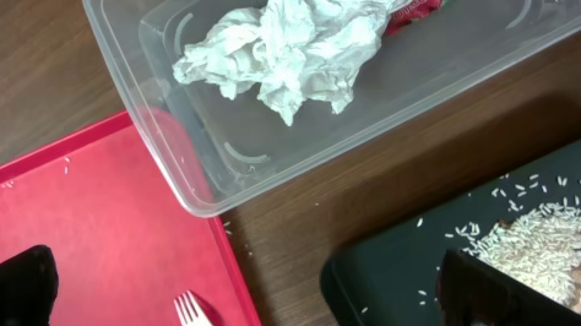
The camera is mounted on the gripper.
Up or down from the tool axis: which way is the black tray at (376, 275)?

down

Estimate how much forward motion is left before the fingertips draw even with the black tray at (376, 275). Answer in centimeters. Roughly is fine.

roughly 17 centimeters

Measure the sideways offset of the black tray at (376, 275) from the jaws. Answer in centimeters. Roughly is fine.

11 centimeters right

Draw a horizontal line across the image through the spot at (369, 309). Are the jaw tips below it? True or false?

false

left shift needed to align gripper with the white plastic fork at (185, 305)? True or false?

true

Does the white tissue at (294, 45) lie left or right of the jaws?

right

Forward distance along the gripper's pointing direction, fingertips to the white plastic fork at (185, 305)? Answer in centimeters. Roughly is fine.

roughly 18 centimeters

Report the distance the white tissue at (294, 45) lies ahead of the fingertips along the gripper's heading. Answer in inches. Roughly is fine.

roughly 9 inches

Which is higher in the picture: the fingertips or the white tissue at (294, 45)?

the white tissue at (294, 45)

